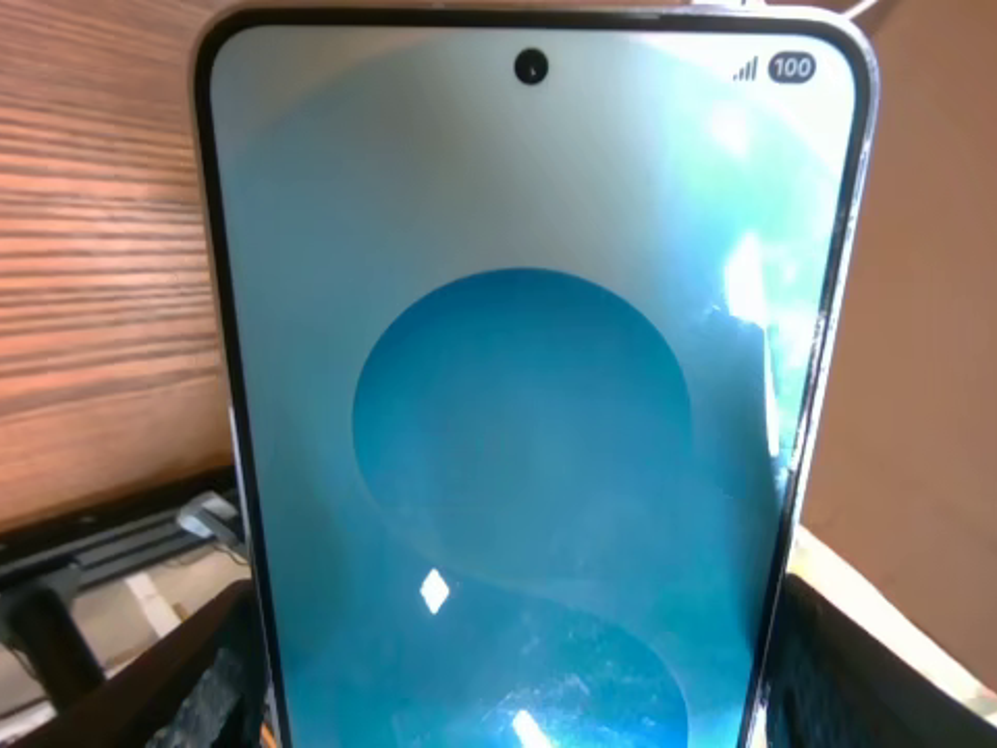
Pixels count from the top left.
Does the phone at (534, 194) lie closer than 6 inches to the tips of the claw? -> Yep
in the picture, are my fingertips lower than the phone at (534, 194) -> Yep
